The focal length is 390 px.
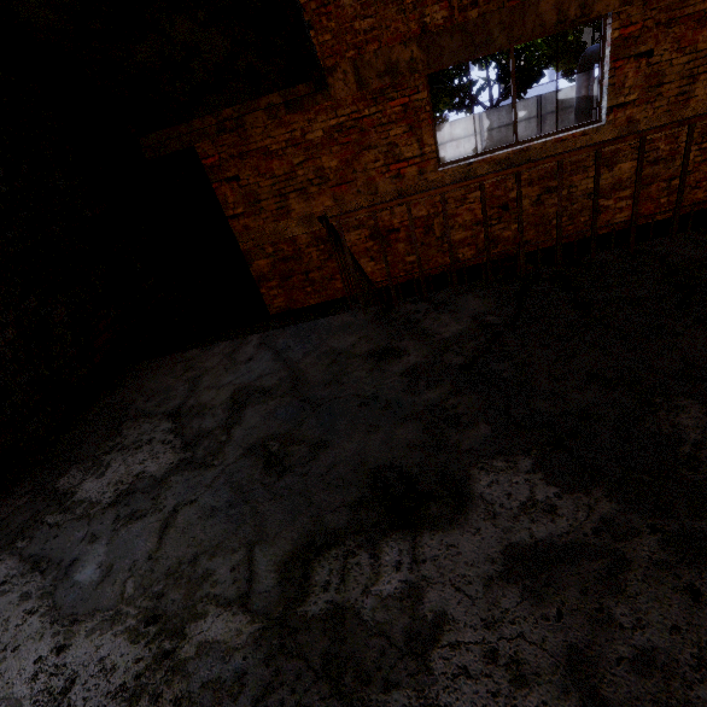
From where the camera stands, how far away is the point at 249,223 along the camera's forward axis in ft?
22.3

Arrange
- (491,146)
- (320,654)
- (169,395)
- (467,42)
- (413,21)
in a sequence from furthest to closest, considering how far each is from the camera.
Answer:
(491,146) → (413,21) → (467,42) → (169,395) → (320,654)

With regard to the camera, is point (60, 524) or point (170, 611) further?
point (60, 524)

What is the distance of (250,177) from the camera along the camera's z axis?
6.37 m

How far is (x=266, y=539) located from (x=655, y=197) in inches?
316

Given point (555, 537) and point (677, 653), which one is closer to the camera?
point (677, 653)

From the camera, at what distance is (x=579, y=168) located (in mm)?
6158

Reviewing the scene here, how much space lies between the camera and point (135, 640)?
5.03 ft

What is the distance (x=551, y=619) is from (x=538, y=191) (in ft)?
22.2

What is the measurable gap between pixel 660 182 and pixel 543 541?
748 centimetres

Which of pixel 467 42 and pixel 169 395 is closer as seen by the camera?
pixel 169 395

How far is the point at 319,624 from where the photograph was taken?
4.56 feet

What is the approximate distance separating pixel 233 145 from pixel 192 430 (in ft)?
17.4

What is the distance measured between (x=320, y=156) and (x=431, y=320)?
4612 mm

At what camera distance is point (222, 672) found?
1.36 m

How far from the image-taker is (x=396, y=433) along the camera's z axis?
6.57ft

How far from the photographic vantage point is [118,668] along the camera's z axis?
1.47 meters

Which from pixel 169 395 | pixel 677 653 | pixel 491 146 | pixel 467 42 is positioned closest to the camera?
pixel 677 653

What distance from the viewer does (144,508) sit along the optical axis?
6.82 feet

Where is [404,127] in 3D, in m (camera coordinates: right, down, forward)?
(0.80, -3.54, 5.89)

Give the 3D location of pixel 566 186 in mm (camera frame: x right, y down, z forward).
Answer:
(3586, -2820, 6321)

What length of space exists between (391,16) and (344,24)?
2.15ft

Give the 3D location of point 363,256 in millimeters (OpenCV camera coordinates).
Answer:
(198, -1813, 7097)
